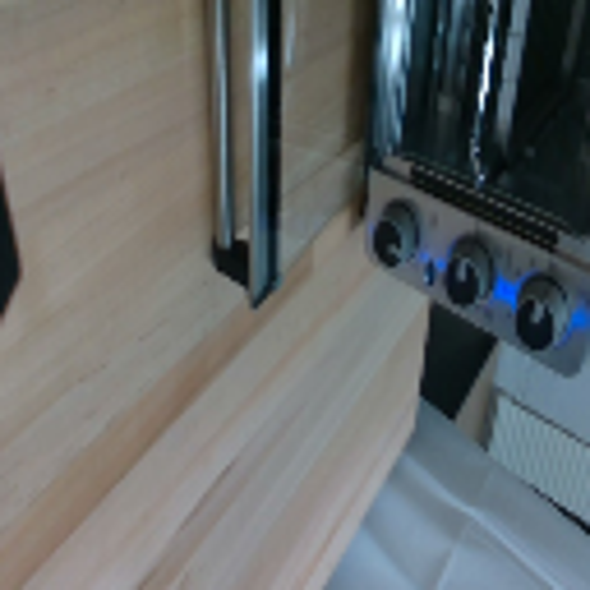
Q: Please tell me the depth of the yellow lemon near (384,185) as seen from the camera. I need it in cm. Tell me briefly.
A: I don't see any yellow lemon in this image.
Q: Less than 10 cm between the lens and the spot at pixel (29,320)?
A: no
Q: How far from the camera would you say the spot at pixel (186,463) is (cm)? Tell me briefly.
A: The estimated depth of the spot at pixel (186,463) from the camera is 41.6 cm.
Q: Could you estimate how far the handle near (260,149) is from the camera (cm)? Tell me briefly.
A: The handle near (260,149) sits 32.1 cm from the camera.
